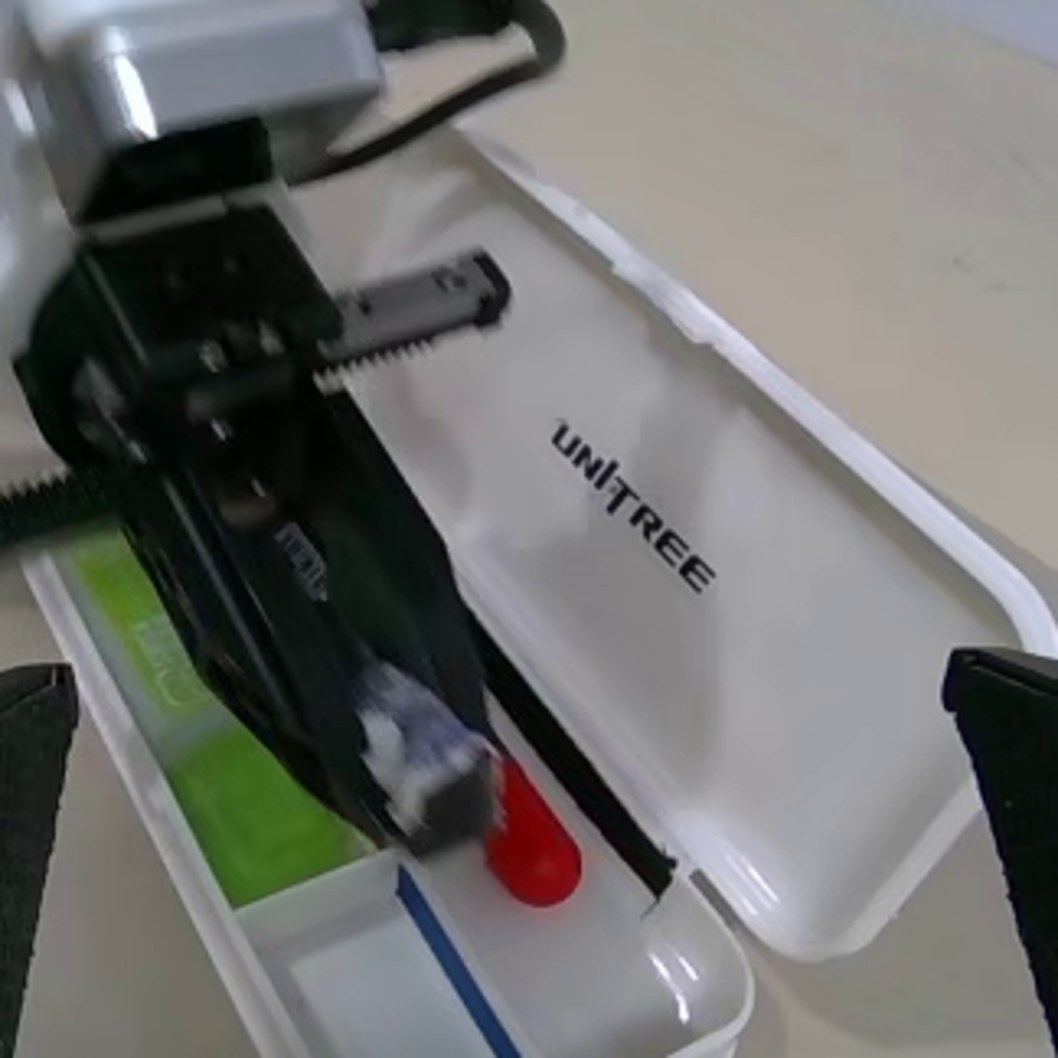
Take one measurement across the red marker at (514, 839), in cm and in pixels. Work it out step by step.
Physical size: about 1.6 cm
Endpoints: (487, 859), (551, 813)
Size in the image = sqrt((551 - 487)^2 + (859 - 813)^2) = 79 px
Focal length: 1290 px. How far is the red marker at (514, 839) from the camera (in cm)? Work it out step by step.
Depth = focal length * physical size / size in the image = 1290 * 1.6 / 79 = 26.1 cm
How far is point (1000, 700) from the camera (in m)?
0.096
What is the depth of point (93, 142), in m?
0.164
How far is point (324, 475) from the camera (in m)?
0.208
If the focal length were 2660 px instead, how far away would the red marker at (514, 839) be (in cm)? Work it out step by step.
Depth = focal length * physical size / size in the image = 2660 * 1.6 / 79 = 53.9 cm
